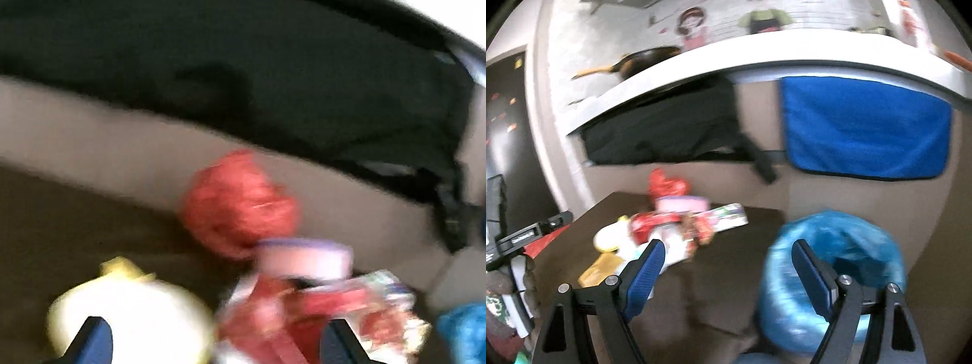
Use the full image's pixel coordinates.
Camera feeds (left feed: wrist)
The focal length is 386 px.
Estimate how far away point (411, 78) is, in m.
0.32
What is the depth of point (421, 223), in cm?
40.1
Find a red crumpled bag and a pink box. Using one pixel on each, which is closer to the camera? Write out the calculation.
Red crumpled bag: pixel (239, 199), depth ≈ 34.8 cm
Pink box: pixel (301, 255), depth ≈ 30.6 cm
Depths: 30.6 < 34.8
Closer to the camera: pink box
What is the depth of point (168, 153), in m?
0.40
